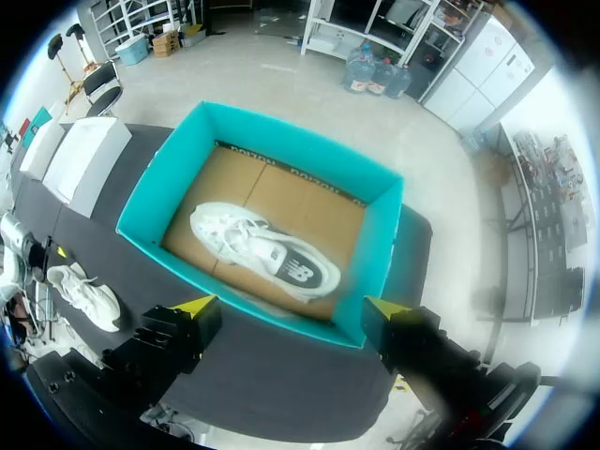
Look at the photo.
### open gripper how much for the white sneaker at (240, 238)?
7.4 centimeters

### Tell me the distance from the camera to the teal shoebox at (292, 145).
34.9 centimeters

